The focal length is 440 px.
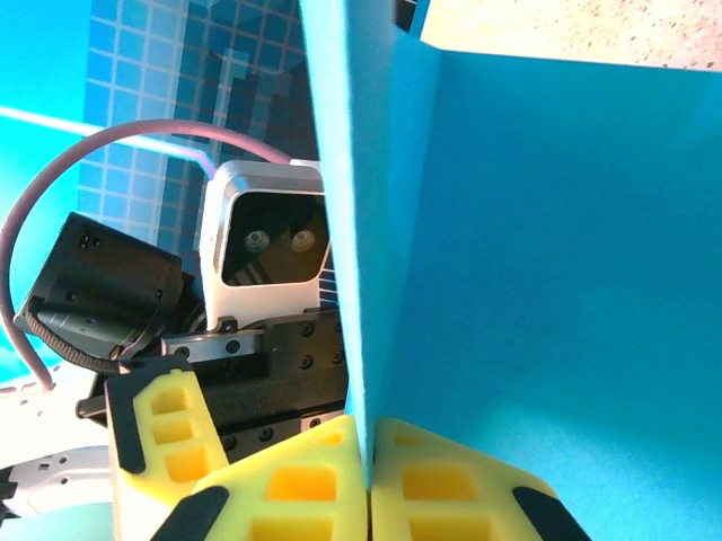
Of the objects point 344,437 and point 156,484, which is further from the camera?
point 156,484

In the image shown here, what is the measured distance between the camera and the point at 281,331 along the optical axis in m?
0.179

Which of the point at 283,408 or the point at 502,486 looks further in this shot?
the point at 283,408

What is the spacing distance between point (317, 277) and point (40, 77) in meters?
0.574

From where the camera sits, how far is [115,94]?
57.2cm

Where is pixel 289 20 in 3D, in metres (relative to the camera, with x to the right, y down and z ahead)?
(-0.100, -0.349, 0.600)

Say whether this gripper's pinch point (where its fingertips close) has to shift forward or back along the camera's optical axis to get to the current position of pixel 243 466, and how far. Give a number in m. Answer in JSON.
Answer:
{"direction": "back", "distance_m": 0.025}

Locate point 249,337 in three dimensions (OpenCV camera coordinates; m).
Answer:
(-0.046, 0.025, 0.179)

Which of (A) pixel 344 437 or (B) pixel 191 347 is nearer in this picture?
(A) pixel 344 437

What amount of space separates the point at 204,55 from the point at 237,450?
57.0 cm

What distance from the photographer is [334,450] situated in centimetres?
7.4

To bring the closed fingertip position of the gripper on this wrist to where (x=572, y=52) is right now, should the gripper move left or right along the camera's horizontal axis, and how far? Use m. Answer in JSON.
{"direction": "right", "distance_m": 0.146}

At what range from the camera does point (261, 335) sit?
18.0 cm

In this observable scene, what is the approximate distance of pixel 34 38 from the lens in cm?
52.5

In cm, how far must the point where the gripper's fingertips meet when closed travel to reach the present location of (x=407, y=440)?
1.8

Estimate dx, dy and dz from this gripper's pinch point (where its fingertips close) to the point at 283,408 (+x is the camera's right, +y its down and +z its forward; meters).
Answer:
(-0.035, 0.022, 0.095)

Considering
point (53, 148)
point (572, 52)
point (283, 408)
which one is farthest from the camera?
point (53, 148)

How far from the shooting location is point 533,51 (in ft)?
1.152

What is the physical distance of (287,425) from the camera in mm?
189

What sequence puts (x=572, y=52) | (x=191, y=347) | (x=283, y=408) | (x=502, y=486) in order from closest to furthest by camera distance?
1. (x=502, y=486)
2. (x=191, y=347)
3. (x=283, y=408)
4. (x=572, y=52)

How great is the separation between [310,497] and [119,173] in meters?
0.642

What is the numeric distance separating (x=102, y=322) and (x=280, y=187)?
120 millimetres

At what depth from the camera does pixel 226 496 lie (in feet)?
0.198

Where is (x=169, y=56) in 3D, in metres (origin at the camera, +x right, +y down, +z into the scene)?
(-0.253, -0.287, 0.575)

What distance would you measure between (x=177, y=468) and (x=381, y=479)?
3.07 inches

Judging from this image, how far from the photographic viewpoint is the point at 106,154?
0.585 m

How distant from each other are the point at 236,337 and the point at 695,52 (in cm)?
26.6
